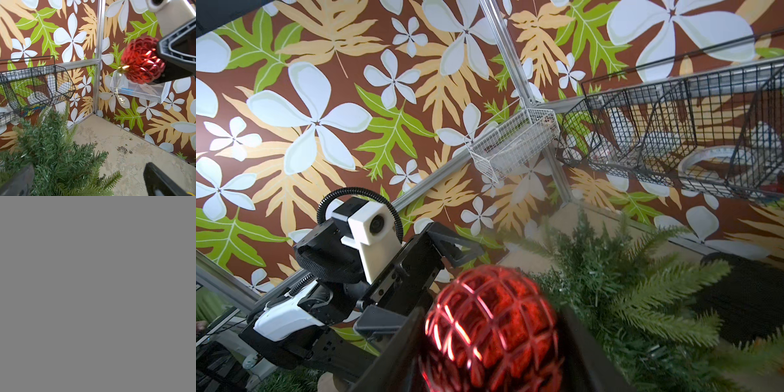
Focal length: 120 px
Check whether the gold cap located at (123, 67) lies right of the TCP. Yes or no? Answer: Yes.
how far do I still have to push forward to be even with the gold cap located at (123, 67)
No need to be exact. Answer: Approximately 0.08m.
